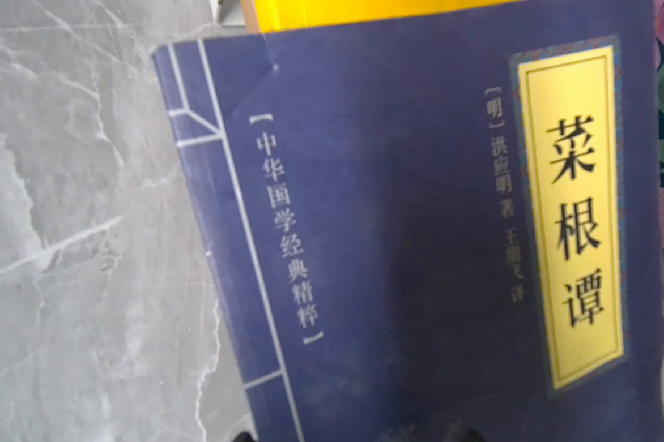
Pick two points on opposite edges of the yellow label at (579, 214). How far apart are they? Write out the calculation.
Actual size ≈ 9.9 cm
Edges: (564, 55), (594, 369)
Apparent size = √((594 − 564)² + (369 − 55)²) = 315 px
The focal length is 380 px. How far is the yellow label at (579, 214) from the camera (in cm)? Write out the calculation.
Distance = focal length × actual size / apparent size = 380 × 9.9 / 315 = 11.9 cm
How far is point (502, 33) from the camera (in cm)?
10.1
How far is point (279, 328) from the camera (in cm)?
8.8
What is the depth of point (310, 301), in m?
0.091
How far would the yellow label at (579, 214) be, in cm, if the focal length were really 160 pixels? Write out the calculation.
Distance = focal length × actual size / apparent size = 160 × 9.9 / 315 = 5.0 cm
